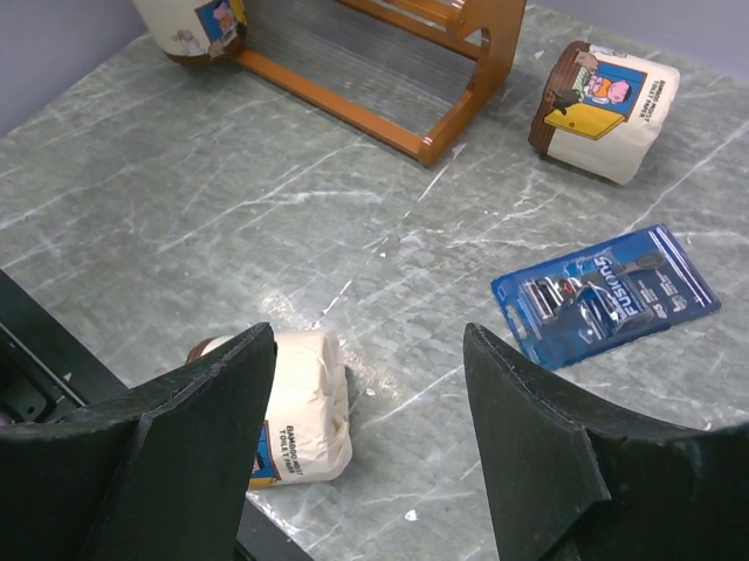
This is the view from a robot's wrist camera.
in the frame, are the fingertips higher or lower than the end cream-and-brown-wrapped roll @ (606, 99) In the frame, the fingertips appear lower than the end cream-and-brown-wrapped roll @ (606, 99).
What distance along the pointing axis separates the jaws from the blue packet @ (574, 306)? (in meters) Something like 0.18 m.
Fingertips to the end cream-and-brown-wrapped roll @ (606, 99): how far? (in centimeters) I estimate 40 cm.
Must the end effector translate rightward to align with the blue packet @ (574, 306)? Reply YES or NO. YES
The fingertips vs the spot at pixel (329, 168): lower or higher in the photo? The fingertips are lower in the photo.
